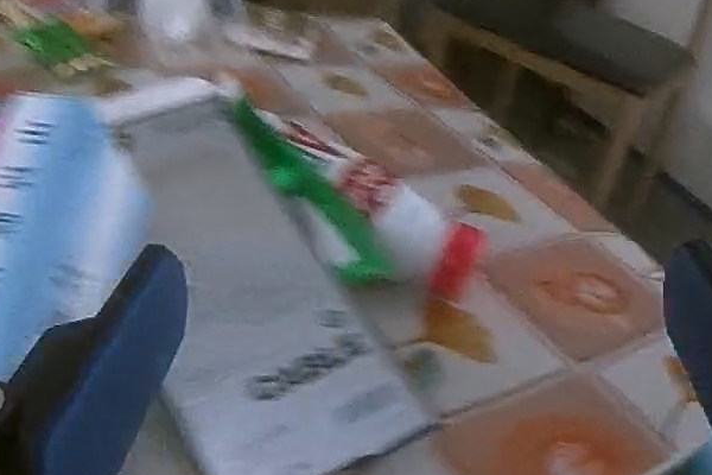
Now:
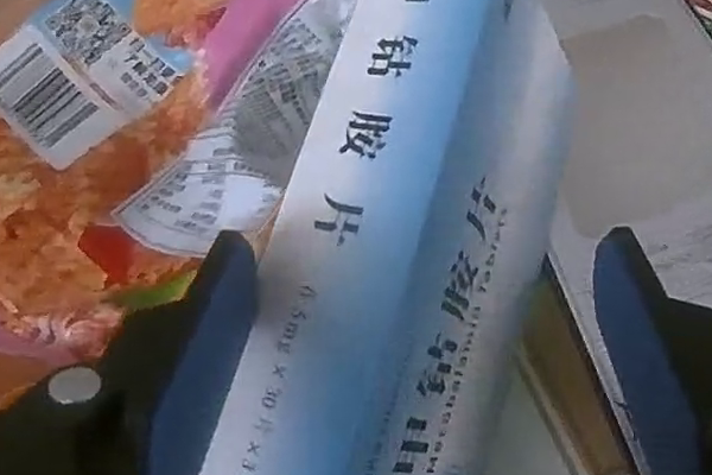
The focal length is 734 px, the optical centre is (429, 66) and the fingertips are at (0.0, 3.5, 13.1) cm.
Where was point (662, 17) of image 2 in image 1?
[224, 148]
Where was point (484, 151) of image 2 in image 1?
[71, 239]
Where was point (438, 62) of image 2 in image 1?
[48, 181]
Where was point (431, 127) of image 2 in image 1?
[40, 223]
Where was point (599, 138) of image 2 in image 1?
[169, 233]
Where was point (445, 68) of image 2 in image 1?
[52, 185]
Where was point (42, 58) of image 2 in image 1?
out of view
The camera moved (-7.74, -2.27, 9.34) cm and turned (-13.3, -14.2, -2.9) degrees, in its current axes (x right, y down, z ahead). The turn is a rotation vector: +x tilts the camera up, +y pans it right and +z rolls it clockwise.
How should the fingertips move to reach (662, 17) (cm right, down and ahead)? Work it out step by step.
In image 1: (224, 148)
Lens distortion: small
Without the rotation = (224, 148) rotated by (13.3, 14.2, 2.9) degrees = (412, -29)
Parallax in x = 412 − 662 = -250 px
Pixels from centre = 412 − 429 = -17 px
Depth = (focal length × move right − pixels from centre × move ahead) / parallax = (734 × (-7.74) − (-17) × 9.34) / (-250) = (-5681.16 − (-158.78)) / (-250) = -5522.38 / (-250) = 22.1 cm
Right of the camera ≈ 7.3 cm
Down from the camera ≈ -1.5 cm
From the fingertips = (right, down, depth) − fingertips = (7.3, -1.5, 22.1) − (0.0, 3.5, 13.1) = (7.3, -5.0, 9.0) cm
Is that point where the fingertips would close? no
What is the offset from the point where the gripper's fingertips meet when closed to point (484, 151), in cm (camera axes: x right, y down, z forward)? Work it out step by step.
In image 1: (71, 239)
Lens distortion: too large to triangulate
Depth by eye ≈ 14.5 cm
Right of the camera = (x − centre x) × depth / focal length = (484 − 429) × 14.5 / 734 = 1.1 cm
Down from the camera = (y − centre y) × depth / focal length = (151 − 66) × 14.5 / 734 = 1.7 cm
From the fingertips = (right, down, depth) − fingertips = (1.1, 1.7, 14.5) − (0.0, 3.5, 13.1) = (1.1, -1.8, 1.4) cm
Is that point where the fingertips would close? no
